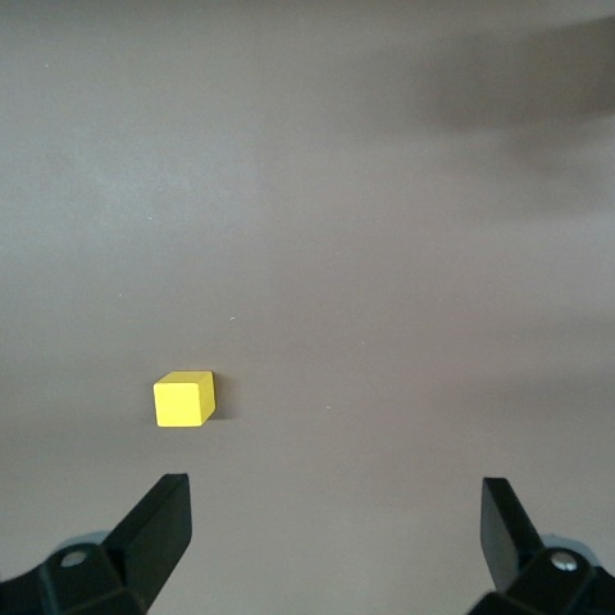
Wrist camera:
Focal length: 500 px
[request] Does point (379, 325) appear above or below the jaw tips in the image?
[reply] In the image, point (379, 325) is above the jaw tips.
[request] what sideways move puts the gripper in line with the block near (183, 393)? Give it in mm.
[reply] Just about 189 millimetres left.
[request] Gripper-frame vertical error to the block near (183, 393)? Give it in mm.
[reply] You'd move 73 millimetres down.
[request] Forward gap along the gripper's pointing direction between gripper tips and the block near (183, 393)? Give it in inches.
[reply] Roughly 14.2 inches.
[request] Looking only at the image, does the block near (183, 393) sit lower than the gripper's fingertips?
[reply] No.
